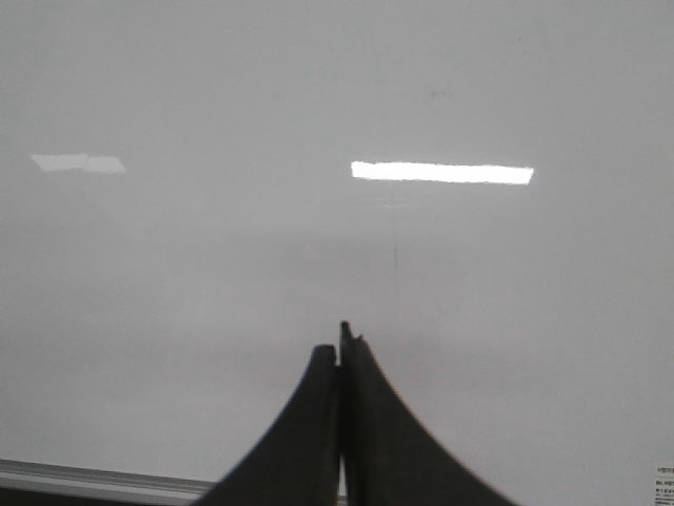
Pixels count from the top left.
The distance between the lens and the spot at pixel x=601, y=471 is 291 mm.
The camera sees the spot at pixel x=273, y=66 at a depth of 308 mm.
The camera sees the spot at pixel x=241, y=393 at a depth of 316 mm.
Measured from the camera, the spot at pixel x=269, y=26 is 308 mm away.
